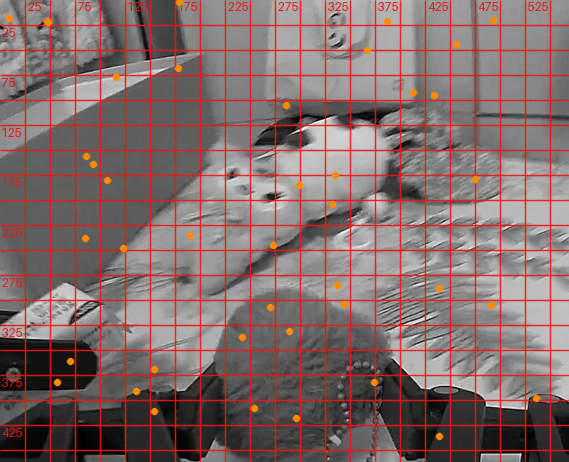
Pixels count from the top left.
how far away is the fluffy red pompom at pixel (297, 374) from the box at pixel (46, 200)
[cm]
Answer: Approx. 20.8 centimeters
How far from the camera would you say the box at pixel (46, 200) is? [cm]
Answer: Approx. 25.4 centimeters
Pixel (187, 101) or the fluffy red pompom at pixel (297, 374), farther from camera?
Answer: Pixel (187, 101)
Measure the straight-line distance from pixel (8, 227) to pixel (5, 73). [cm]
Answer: Approx. 93.1 centimeters
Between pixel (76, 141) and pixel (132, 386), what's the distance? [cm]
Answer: Approx. 16.2 centimeters
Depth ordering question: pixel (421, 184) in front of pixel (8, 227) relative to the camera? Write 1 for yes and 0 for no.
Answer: 0
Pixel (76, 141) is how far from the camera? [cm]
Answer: Approx. 27.6 centimeters
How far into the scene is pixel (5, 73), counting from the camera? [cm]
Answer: Approx. 90.6 centimeters
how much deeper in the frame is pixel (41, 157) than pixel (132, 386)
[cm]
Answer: Approx. 3.6 centimeters
